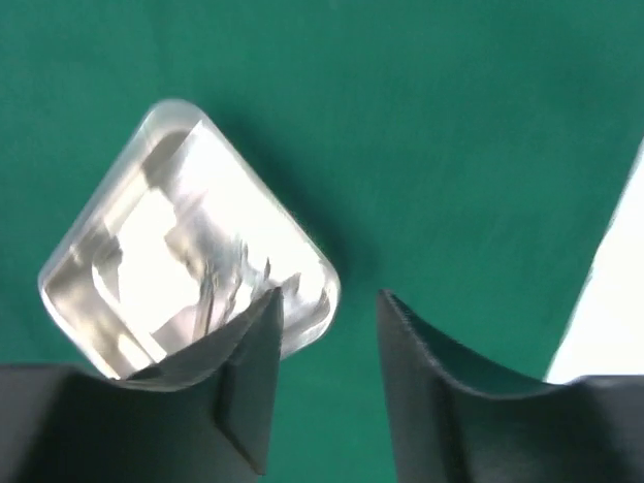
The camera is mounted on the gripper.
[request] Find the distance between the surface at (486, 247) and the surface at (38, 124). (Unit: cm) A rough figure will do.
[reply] 36 cm
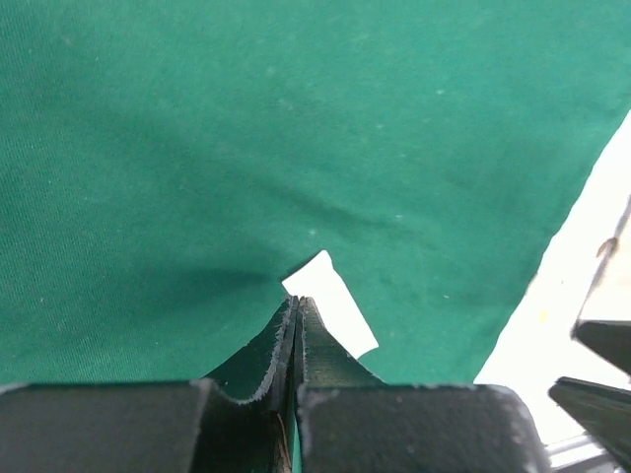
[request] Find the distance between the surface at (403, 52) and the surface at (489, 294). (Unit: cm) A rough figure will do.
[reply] 15 cm
